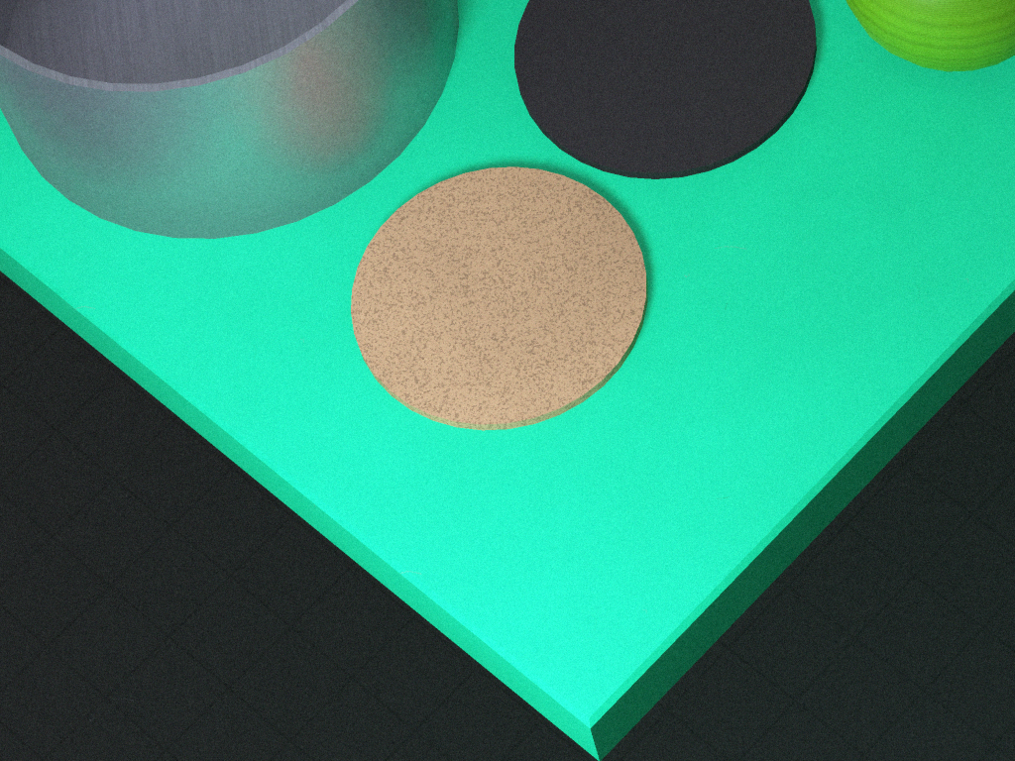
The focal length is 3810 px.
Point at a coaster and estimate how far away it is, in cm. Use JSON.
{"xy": [499, 298], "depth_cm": 127.1}
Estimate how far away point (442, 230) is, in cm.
128.7
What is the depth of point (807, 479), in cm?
122.6
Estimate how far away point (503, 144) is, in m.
1.306
